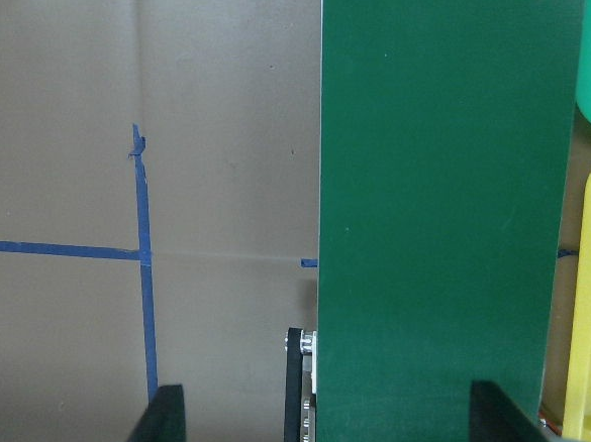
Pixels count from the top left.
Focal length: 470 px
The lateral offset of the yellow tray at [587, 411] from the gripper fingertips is 22.6 cm right.
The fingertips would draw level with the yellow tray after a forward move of 20.3 cm.
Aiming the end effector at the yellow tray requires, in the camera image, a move down.
